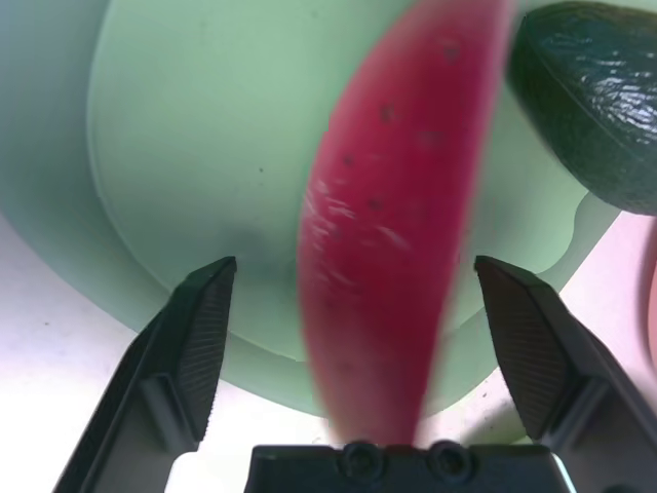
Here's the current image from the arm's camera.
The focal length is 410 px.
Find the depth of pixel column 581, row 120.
Roughly 0.128 m from the viewpoint.

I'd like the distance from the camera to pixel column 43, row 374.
It's roughly 0.126 m from the lens.

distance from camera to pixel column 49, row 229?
That's 0.116 m.

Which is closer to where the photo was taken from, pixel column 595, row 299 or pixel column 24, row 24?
pixel column 24, row 24

